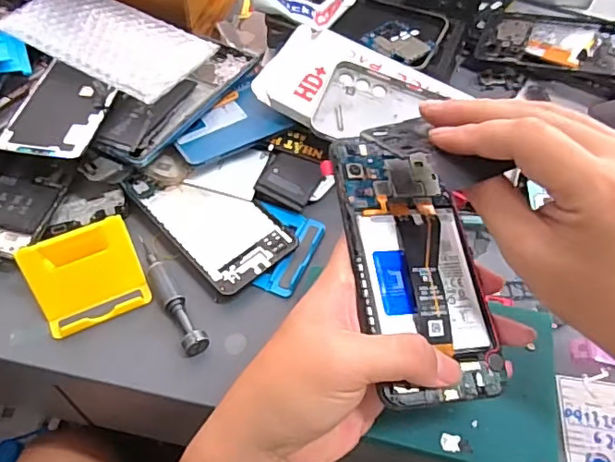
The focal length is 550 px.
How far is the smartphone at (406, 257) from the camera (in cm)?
31.3
